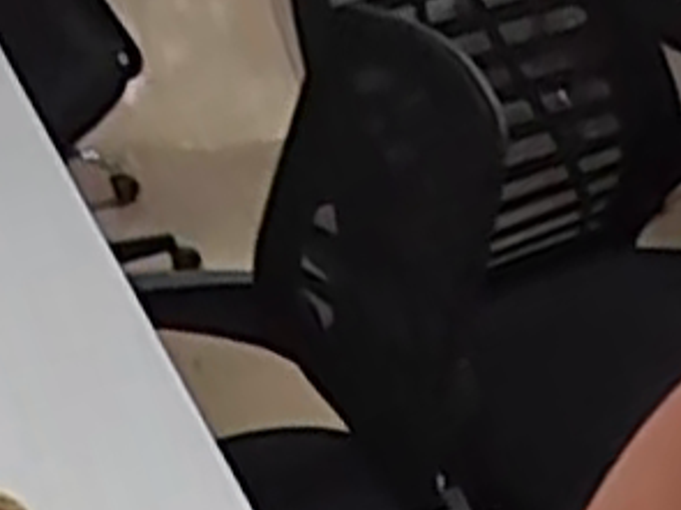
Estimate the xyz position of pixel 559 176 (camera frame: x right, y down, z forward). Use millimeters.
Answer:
(239, -86, 1677)

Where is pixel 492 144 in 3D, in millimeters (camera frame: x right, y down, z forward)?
(159, -115, 1608)

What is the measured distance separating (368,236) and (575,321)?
34.7cm

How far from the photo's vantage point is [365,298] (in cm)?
155.8

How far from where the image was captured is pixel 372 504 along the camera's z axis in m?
1.667

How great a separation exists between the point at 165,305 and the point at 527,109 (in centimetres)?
44.4

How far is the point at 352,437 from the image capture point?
5.360 ft

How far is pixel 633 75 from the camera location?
1746mm

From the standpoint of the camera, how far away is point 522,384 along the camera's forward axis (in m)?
1.737

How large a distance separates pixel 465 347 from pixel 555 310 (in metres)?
0.130

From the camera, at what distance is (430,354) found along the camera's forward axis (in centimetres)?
164.7

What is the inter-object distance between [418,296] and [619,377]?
34.9 centimetres

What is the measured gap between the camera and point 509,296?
1683 millimetres

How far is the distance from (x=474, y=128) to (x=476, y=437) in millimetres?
358

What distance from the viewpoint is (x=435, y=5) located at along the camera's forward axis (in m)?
1.649

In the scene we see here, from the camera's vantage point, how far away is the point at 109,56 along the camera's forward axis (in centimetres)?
249.3

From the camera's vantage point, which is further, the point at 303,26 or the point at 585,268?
the point at 585,268

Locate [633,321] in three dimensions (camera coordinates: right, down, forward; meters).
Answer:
(0.351, 0.080, 1.828)

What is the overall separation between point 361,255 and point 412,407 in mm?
214
